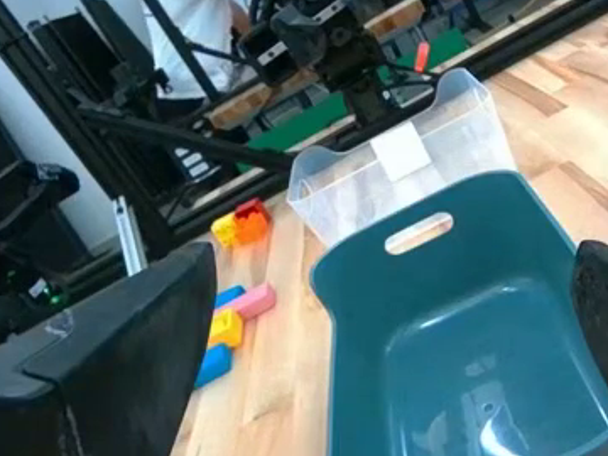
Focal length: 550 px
**Question:** In the photo, compared with the pink bar seen at (257,299), is the blue block seen at (218,369) down or up?
**Answer:** down

**Question:** Does the pink bar seen at (257,299) show up to the right of the hand in the frame? (Y/N)
**Answer:** N

**Question:** The blue block seen at (218,369) to the right of the gripper? (Y/N)
**Answer:** N

**Question:** Is the gripper horizontally offset to the right of the yellow block seen at (227,325)? (Y/N)
**Answer:** Y

